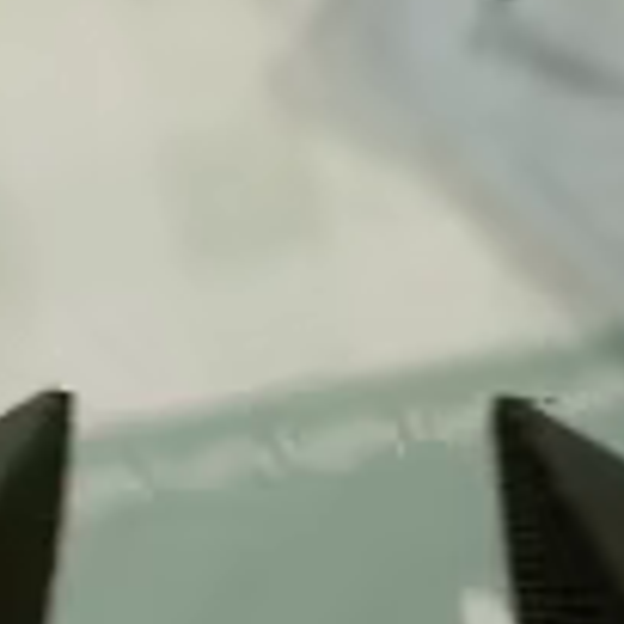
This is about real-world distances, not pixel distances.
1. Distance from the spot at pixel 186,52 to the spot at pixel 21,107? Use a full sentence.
The distance separating the spot at pixel 21,107 and the spot at pixel 186,52 is roughly 4.6 centimetres.
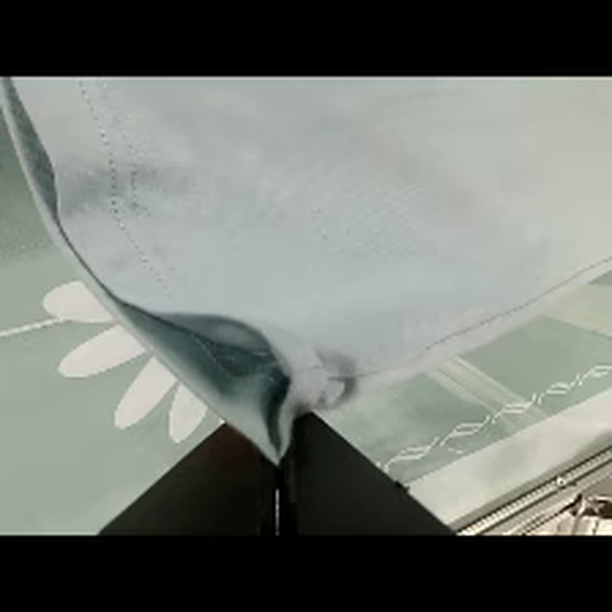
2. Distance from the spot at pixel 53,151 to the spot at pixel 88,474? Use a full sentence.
The distance separating the spot at pixel 88,474 and the spot at pixel 53,151 is roughly 10.7 centimetres.
